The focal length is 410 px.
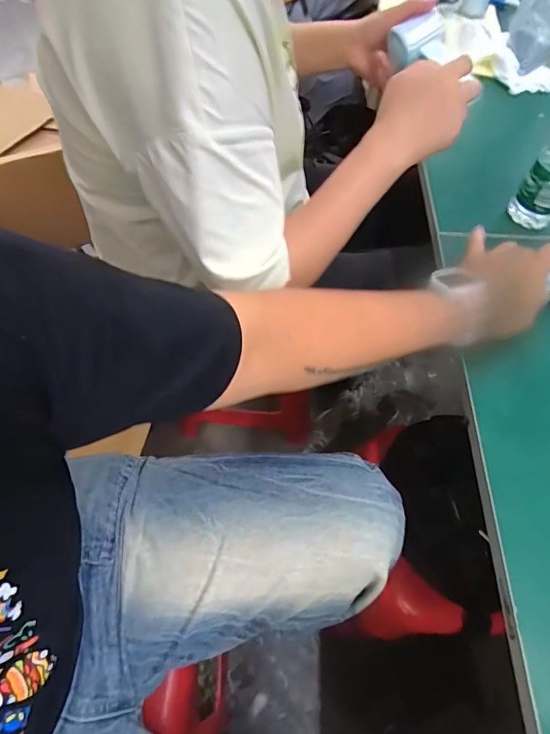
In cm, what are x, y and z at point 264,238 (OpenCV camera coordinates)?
(-0.9, -12.3, 39.8)

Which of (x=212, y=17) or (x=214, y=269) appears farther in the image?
(x=214, y=269)

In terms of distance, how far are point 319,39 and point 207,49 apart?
16.09 inches

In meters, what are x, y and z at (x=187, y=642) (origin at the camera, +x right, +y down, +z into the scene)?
(-0.083, 0.266, 0.411)

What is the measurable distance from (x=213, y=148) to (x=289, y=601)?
0.40 m

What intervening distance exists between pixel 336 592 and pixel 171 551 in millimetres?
156

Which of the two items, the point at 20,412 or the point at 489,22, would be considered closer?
the point at 20,412

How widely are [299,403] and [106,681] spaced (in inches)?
25.87

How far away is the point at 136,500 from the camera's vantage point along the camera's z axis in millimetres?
417

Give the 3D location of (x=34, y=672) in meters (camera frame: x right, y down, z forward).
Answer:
(-0.147, 0.188, 0.268)

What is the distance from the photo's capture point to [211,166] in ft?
1.12

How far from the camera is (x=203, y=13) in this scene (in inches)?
11.13

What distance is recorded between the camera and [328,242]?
0.47 meters

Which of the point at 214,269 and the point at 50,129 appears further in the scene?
the point at 50,129

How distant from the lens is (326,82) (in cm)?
117.0

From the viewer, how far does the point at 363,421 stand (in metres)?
1.17

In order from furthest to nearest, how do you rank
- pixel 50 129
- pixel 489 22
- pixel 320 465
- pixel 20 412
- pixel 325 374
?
pixel 50 129, pixel 489 22, pixel 320 465, pixel 325 374, pixel 20 412

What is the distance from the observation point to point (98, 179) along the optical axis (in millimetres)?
458

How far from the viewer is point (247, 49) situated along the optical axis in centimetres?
30.6

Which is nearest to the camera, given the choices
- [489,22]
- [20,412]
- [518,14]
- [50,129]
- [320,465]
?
[20,412]

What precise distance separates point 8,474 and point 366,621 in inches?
23.57

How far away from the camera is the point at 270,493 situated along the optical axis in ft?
1.31

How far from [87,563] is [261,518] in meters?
0.16
